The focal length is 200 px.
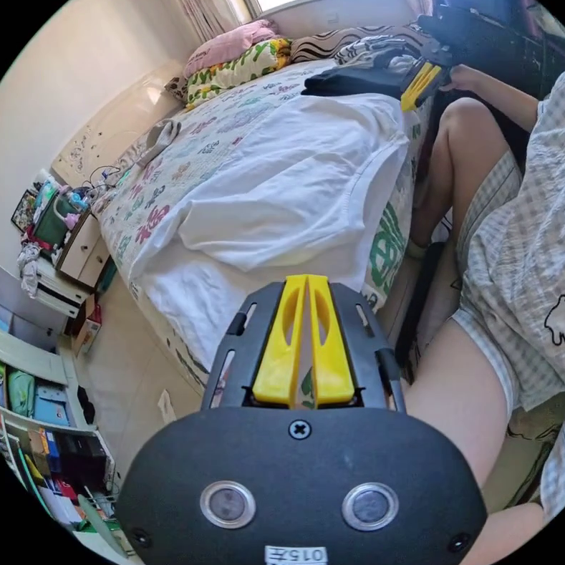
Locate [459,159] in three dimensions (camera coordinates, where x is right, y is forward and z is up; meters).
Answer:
(0.419, 0.302, 0.295)

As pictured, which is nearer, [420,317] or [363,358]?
[363,358]

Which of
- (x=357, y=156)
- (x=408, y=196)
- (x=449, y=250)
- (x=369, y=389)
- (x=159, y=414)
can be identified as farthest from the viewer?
(x=159, y=414)

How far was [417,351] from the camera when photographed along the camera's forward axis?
1.538 feet

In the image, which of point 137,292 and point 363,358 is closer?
point 363,358

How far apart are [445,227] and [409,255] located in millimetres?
184

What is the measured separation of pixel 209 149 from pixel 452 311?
0.832 meters

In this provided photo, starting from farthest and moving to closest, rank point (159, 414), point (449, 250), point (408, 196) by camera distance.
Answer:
point (159, 414)
point (449, 250)
point (408, 196)

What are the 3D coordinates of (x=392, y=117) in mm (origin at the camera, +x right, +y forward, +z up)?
(232, 303, 361)

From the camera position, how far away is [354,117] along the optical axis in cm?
31.4

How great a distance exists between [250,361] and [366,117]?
469mm

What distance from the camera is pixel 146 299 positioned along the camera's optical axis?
326 mm

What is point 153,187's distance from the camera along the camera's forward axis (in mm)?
557

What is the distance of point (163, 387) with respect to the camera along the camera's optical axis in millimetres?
814

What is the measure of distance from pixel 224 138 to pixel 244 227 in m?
0.437

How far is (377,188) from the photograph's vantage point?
268 millimetres

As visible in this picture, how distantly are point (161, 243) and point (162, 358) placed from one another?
83.0 centimetres

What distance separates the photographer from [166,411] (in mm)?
760

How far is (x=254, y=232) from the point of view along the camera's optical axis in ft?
0.839

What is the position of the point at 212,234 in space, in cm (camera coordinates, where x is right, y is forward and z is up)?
(-10.1, 27.4, 6.7)

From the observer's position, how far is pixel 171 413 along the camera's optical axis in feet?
2.462

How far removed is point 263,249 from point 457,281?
0.557 m
